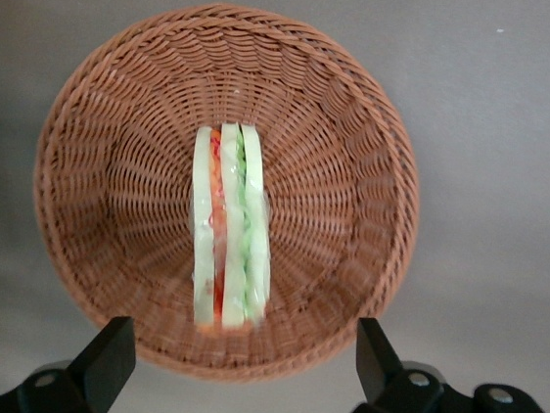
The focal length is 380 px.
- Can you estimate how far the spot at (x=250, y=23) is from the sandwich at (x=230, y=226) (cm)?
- Looks like 13.6 centimeters.
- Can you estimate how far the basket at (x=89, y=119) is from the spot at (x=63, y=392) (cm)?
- Looks like 23.7 centimeters.
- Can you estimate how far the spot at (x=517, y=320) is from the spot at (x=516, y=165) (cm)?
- Looks like 14.6 centimeters.
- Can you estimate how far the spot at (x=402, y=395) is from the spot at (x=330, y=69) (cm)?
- Looks like 21.1 centimeters.
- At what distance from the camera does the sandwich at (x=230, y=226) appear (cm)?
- About 24.0 centimeters.
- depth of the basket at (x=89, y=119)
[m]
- 0.290 meters, roughly.
